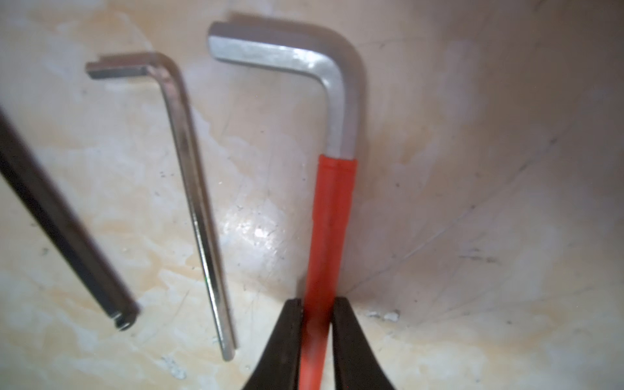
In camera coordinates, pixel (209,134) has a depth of 3.3in.
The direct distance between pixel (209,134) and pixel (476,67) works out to 3.8in.
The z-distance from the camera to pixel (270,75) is 3.1in.
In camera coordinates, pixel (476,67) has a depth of 2.9in.
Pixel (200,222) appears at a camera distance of 3.6in.
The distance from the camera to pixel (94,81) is 3.3in.
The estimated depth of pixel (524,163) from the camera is 3.1in.
